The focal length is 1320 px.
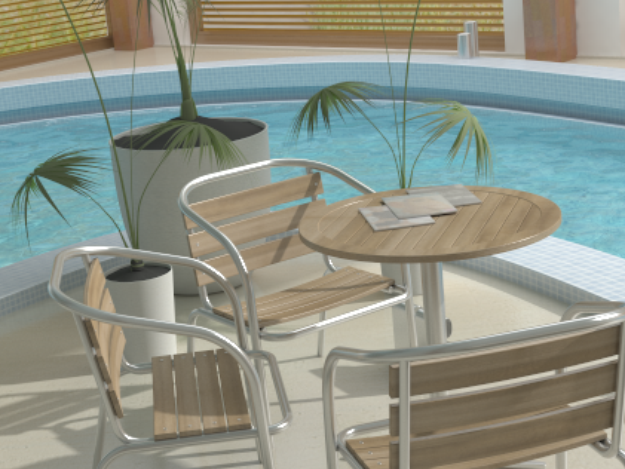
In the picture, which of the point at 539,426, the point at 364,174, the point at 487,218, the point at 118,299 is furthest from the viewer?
the point at 364,174

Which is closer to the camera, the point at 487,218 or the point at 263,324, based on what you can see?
the point at 487,218

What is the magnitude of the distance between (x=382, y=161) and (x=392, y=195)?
16.2 ft

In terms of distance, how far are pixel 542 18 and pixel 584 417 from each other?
788cm

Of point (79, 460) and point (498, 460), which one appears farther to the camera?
point (79, 460)

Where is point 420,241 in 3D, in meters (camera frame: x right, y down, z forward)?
(0.27, 0.02, 3.34)

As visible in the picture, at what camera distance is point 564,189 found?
300 inches

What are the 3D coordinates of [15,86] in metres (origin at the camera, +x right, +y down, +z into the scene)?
(-2.57, -1.28, 11.27)

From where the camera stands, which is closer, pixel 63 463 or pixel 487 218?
pixel 487 218

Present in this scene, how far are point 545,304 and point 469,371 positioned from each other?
2.33 m

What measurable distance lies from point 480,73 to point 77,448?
21.9ft

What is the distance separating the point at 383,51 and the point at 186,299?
6793 millimetres

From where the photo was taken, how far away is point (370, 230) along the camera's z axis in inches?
137

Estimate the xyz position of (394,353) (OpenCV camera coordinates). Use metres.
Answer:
(0.16, 0.24, 2.63)

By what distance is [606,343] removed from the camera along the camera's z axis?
110 inches

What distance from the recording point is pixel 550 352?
2741 millimetres

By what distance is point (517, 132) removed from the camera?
9238 mm

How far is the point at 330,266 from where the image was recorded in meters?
4.41

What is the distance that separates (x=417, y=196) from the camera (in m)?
3.74

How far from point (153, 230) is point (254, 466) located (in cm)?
166

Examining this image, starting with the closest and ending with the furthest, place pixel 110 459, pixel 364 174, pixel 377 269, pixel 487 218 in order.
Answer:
1. pixel 110 459
2. pixel 487 218
3. pixel 377 269
4. pixel 364 174

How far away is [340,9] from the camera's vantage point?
12.6 meters

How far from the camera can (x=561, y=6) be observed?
33.8 ft
